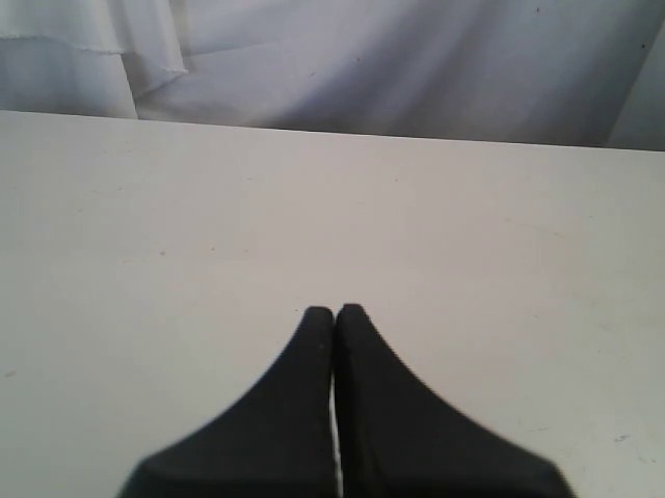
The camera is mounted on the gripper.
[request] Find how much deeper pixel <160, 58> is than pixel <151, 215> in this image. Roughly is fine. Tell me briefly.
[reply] By about 11 in.
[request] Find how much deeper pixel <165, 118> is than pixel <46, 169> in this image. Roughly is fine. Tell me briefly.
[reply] By about 12 in.
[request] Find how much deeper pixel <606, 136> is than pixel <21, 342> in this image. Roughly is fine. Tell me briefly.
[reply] By about 20 in.
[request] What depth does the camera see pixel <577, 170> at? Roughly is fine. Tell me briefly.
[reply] Maybe 24 in.
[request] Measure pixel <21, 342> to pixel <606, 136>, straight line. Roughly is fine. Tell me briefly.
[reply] About 34 in, straight-line.
